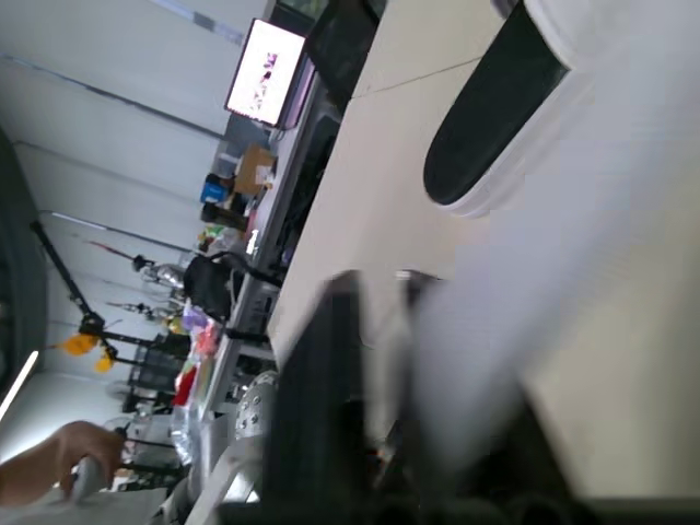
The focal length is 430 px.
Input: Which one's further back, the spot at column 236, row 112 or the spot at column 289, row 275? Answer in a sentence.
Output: Checking the spot at column 236, row 112 against the spot at column 289, row 275, the farther from the camera turns out to be the spot at column 236, row 112.
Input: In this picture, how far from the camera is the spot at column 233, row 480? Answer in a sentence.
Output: From the lens, the spot at column 233, row 480 is about 6.1 in away.
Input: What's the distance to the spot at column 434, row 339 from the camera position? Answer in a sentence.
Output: The camera's distance to the spot at column 434, row 339 comes out to 3.2 in.
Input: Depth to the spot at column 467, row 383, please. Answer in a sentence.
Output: In camera coordinates, the spot at column 467, row 383 has a depth of 3.0 in.
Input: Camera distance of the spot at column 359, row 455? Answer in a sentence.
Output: The range from the camera to the spot at column 359, row 455 is 2.5 in.
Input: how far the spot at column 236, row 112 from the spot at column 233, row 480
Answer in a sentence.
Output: The distance from the spot at column 236, row 112 to the spot at column 233, row 480 is 59.7 in.
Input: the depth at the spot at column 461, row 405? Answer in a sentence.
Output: From the viewpoint of this photo, the spot at column 461, row 405 is 2.8 in away.
